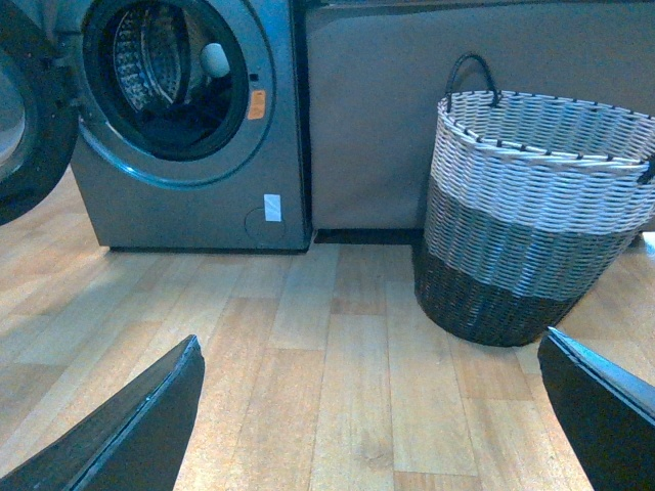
Question: Along the viewing direction, how far away is the basket at pixel 532,215 in centimetres?
Answer: 67.7 centimeters.

Question: how much farther is the spot at pixel 63,49 compared to the spot at pixel 185,343
Give it in centimetres.
Answer: 78.3 centimeters.

Question: If you stretched a string from the spot at pixel 343,287 straight to the basket at pixel 532,215, how long would it be in centimetres?
Answer: 47.9 centimeters.

Question: What's the distance to the spot at pixel 105,279 from the camera position in centimetres?
Answer: 107.1 centimeters.

